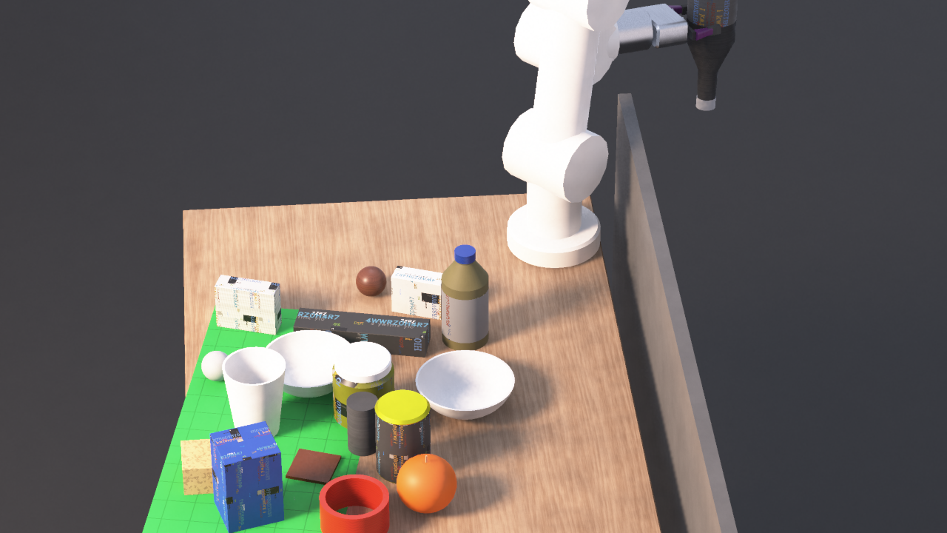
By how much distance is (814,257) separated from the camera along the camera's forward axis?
5.752 meters

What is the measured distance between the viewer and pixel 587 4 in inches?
164.91

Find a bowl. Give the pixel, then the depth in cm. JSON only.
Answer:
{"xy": [464, 383], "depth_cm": 418.7}

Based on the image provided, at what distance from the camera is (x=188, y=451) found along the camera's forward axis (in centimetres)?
400.1

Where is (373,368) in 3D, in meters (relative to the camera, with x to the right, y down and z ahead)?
(-0.135, 0.138, 4.060)

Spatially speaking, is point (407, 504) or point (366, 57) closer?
point (407, 504)

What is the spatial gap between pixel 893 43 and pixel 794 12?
0.781 ft

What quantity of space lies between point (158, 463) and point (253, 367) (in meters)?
1.190

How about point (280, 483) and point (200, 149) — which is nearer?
point (280, 483)

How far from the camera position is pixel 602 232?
5.821 meters

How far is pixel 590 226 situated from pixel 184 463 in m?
0.797

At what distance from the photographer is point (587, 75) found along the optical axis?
4291 mm

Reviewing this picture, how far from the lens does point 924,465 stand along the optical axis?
5238 millimetres

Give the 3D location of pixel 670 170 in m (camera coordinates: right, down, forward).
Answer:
(0.396, -0.193, 5.997)

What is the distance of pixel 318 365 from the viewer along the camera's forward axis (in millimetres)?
4223

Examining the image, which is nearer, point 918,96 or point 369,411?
point 369,411

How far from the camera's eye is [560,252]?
4.402m

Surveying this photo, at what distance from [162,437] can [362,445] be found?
131.2cm
